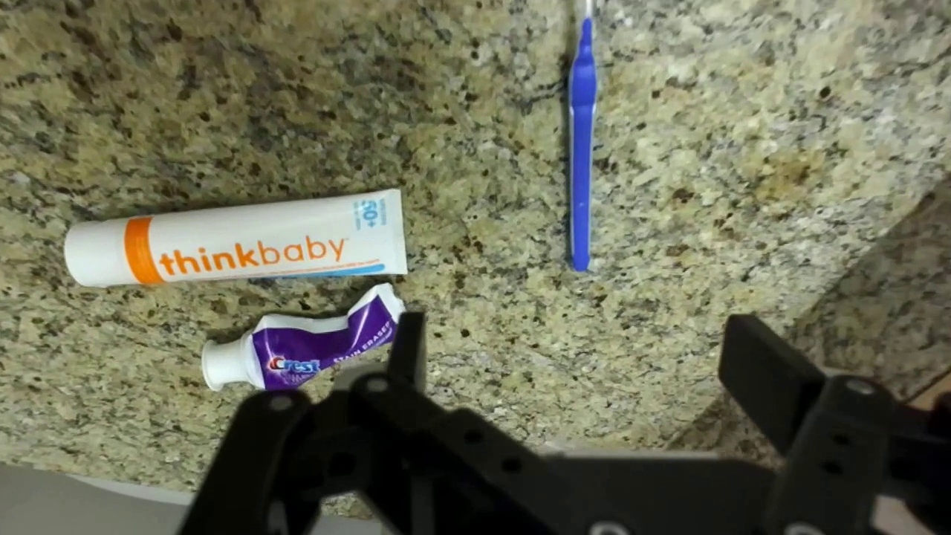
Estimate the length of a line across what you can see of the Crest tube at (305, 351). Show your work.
Real size ~ 3.8 cm
Endpoints: (296, 316), (313, 377)
Size in the image = sqrt((313 - 296)**2 + (377 - 316)**2) = 63 px
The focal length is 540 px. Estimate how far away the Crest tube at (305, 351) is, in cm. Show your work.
Distance = focal length * real size / size in the image = 540 * 3.8 / 63 = 32.6 cm
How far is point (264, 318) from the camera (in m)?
0.33
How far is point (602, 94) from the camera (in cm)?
25.5
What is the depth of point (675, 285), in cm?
32.9
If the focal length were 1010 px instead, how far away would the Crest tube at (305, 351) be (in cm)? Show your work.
Distance = focal length * real size / size in the image = 1010 * 3.8 / 63 = 60.9 cm
